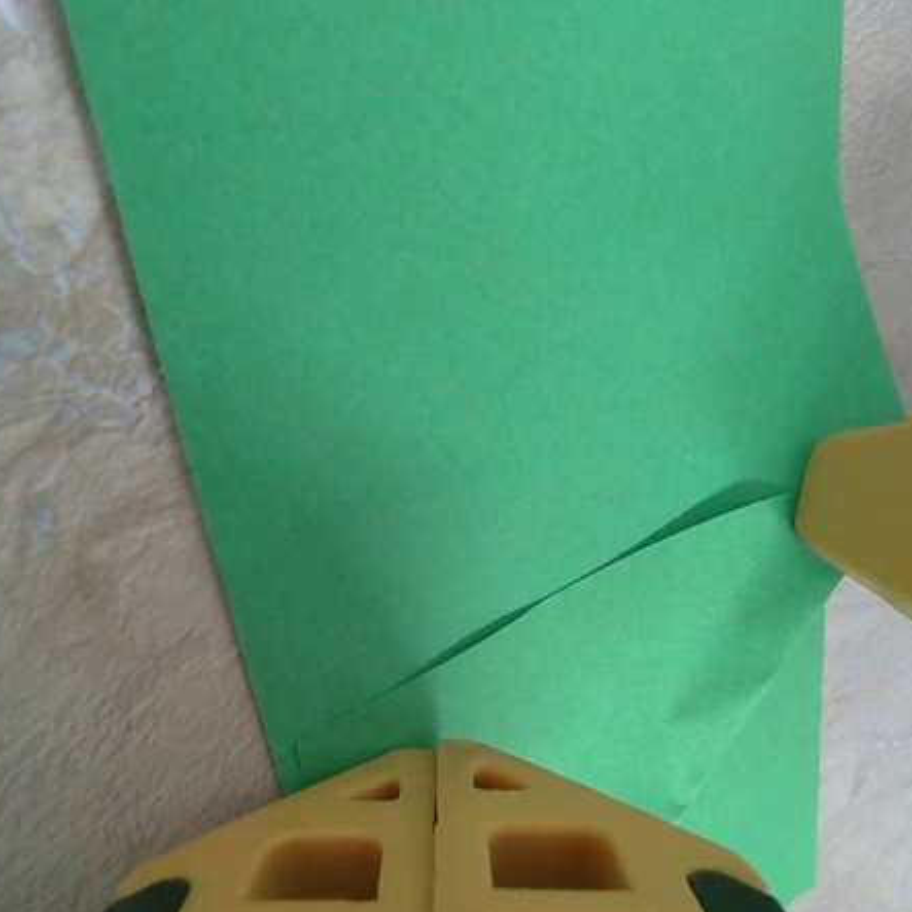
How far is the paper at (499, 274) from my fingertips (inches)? 2.3 inches
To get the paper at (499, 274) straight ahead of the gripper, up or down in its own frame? up
